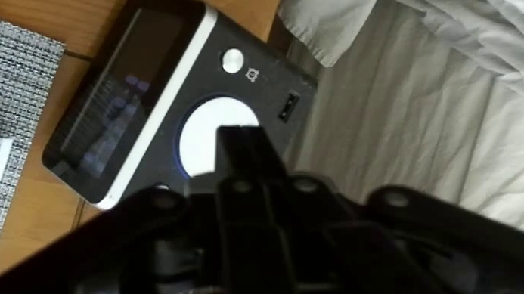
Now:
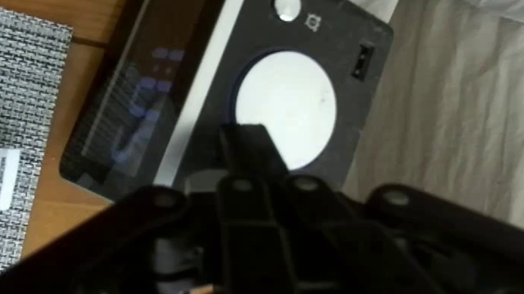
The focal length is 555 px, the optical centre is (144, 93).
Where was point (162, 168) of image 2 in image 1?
[121, 176]
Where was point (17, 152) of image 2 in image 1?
[9, 140]
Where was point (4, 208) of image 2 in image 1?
out of view
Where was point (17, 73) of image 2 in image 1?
[16, 77]
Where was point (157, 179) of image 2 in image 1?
[114, 184]
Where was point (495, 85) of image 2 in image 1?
[437, 105]
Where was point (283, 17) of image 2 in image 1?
[228, 70]
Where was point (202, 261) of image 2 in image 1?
on the gripper
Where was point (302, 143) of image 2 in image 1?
hidden
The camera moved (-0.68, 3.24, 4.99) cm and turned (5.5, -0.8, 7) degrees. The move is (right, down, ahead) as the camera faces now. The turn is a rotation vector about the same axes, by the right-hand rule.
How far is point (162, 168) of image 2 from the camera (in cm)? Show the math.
Same point in image 1: (121, 176)
Lens distortion: small
Without the rotation = (121, 176) rotated by (-5.5, 0.8, -7) degrees = (142, 233)
Disparity in y = 233 - 168 = 65 px
Pixels from centre = 233 - 93 = 140 px
Depth = (focal length * move down - pixels from centre * move ahead) / disparity = (555 * 3.24 - 140 * 4.99) / 65 = (1798.2 - 698.6) / 65 = 1099.6 / 65 = 16.9 cm
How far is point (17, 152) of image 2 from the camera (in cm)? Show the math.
Same point in image 1: (9, 140)
Lens distortion: small
Without the rotation = (9, 140) rotated by (-5.5, 0.8, -7) degrees = (25, 210)
Disparity in y = 210 - 152 = 58 px
Pixels from centre = 210 - 93 = 117 px
Depth = (focal length * move down - pixels from centre * move ahead) / disparity = (555 * 3.24 - 117 * 4.99) / 58 = (1798.2 - 583.83) / 58 = 1214.37 / 58 = 20.9 cm
